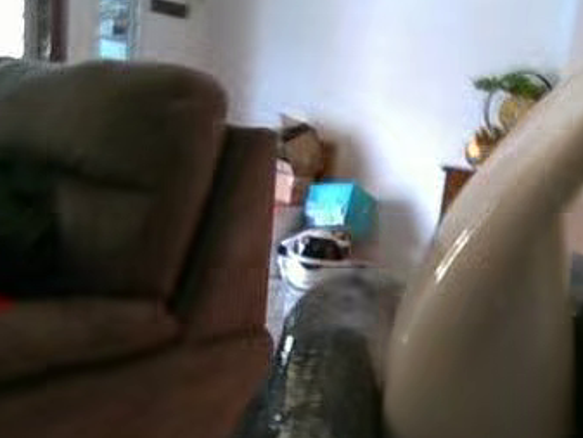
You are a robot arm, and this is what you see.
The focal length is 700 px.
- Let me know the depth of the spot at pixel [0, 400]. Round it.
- About 37 inches
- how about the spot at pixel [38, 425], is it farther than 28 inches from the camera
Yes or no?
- Yes
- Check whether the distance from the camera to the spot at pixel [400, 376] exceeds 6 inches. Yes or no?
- No
